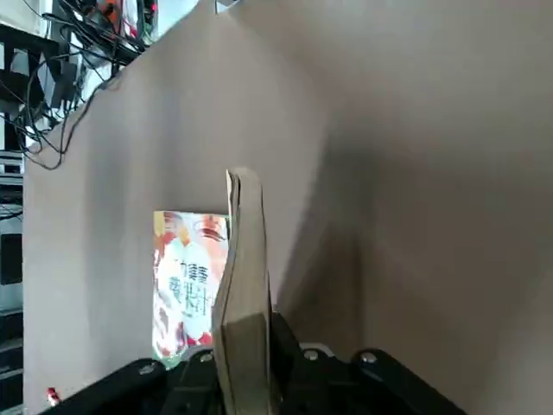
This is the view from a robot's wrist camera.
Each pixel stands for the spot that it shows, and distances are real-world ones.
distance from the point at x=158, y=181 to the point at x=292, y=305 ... 27.0 cm
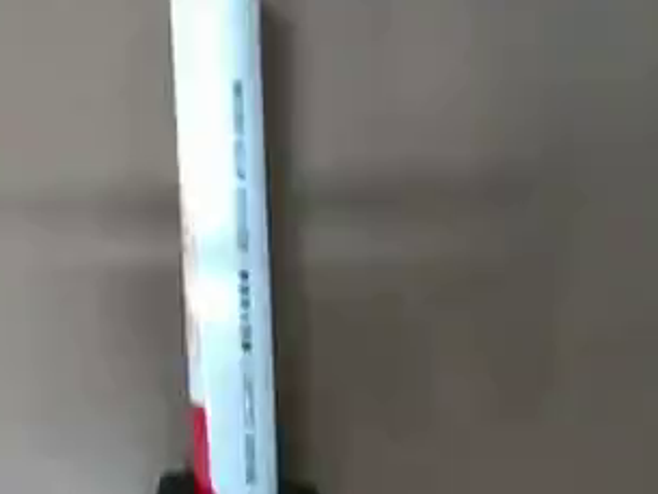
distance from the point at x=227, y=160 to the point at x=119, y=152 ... 3.6 cm
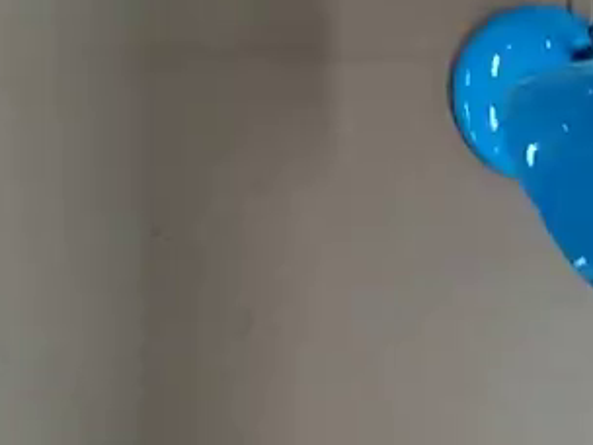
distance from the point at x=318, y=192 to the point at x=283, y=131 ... 5.5 cm
